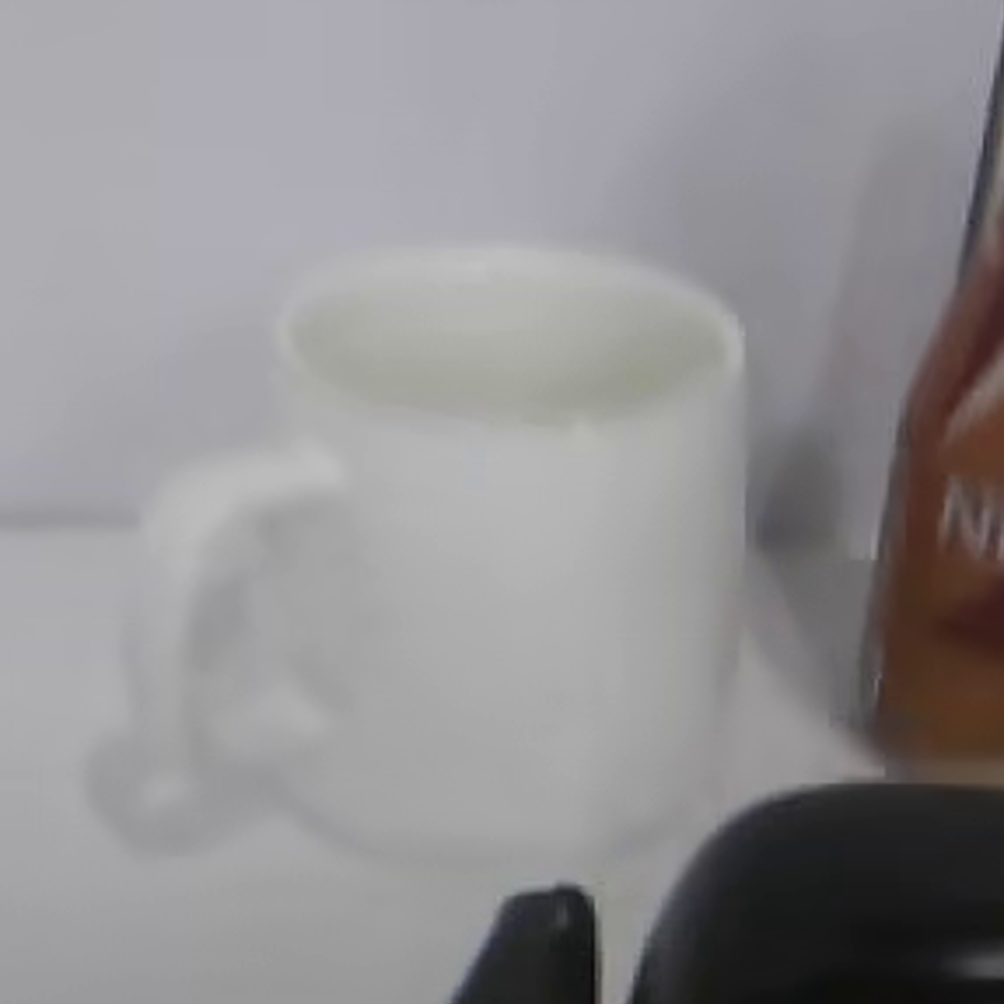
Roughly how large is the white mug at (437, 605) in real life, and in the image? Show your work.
True size ≈ 11.1 cm
Opposite edges: (437, 253), (437, 848)
Size in the image = 848 - 253 = 595 px
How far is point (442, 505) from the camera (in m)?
0.27
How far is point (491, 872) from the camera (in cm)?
29.7
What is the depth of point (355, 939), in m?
0.28
